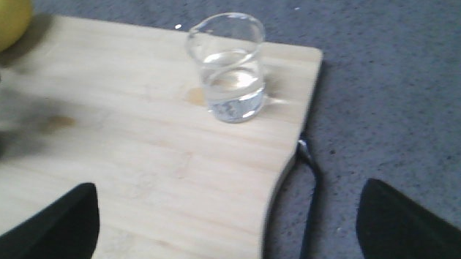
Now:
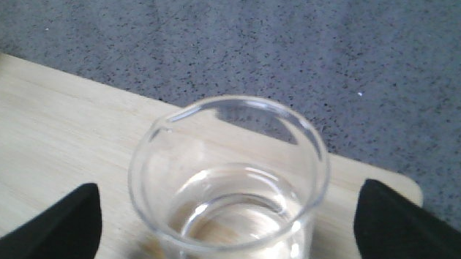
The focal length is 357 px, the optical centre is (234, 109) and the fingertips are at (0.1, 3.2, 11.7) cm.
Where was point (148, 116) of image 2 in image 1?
[169, 40]
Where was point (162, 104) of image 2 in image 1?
[176, 32]
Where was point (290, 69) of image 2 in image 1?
out of view
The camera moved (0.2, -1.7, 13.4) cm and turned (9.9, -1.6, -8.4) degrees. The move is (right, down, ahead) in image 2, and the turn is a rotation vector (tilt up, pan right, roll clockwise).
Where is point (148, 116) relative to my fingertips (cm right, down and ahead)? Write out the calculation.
Same point in image 1: (169, 40)
Lens distortion: small
Corrected for the turn = (169, 40) rotated by (-9.9, 1.6, 8.4) degrees = (186, 95)
Shift in x = 186 - 148 = 38 px
Pixels from centre = 186 - 234 = -48 px
Depth = (focal length × move right - pixels from centre × move ahead) / shift = (357 × 0.2 - (-48) × 13.4) / 38 = (71.4 - (-643.2)) / 38 = 714.6 / 38 = 18.8 cm
Right of the camera = (x - centre x) × depth / focal length = (148 - 234) × 18.8 / 357 = -4.5 cm
Down from the camera = (y - centre y) × depth / focal length = (116 - 109) × 18.8 / 357 = 0.4 cm
From the fingertips = (right, down, depth) - fingertips = (-4.5, 0.4, 18.8) - (0.1, 3.2, 11.7) = (-4.6, -2.8, 7.1) cm
Between the fingers? no
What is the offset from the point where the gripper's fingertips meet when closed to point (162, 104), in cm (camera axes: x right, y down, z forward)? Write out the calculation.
Same point in image 1: (176, 32)
Lens distortion: small
Corrected for the turn = (176, 32) rotated by (-9.9, 1.6, 8.4) degrees = (194, 88)
Shift in x = 194 - 162 = 32 px
Pixels from centre = 194 - 234 = -40 px
Depth = (focal length × move right - pixels from centre × move ahead) / shift = (357 × 0.2 - (-40) × 13.4) / 32 = (71.4 - (-536)) / 32 = 607.4 / 32 = 19.0 cm
Right of the camera = (x - centre x) × depth / focal length = (162 - 234) × 19.0 / 357 = -3.8 cm
Down from the camera = (y - centre y) × depth / focal length = (104 - 109) × 19.0 / 357 = -0.3 cm
From the fingertips = (right, down, depth) - fingertips = (-3.8, -0.3, 19.0) - (0.1, 3.2, 11.7) = (-3.9, -3.5, 7.3) cm
Between the fingers? no
